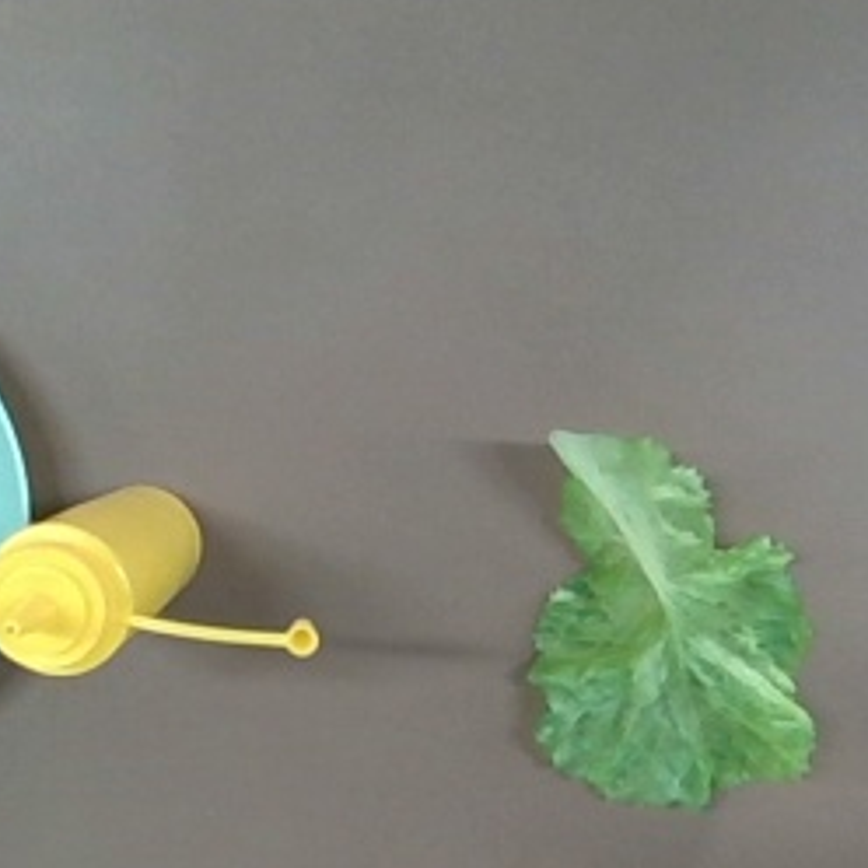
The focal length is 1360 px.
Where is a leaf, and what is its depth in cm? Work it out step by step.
Location: (677, 645)
Opposite edges: (664, 802), (690, 470)
Size in the image = sqrt((690 - 664)^2 + (802 - 470)^2) = 333 px
Actual size: about 13.7 cm
Distance from the camera = focal length * actual size / size in the image = 1360 * 13.7 / 333 = 56.0 cm
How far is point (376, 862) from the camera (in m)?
0.58
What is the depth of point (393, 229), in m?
0.53
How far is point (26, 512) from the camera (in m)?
0.53
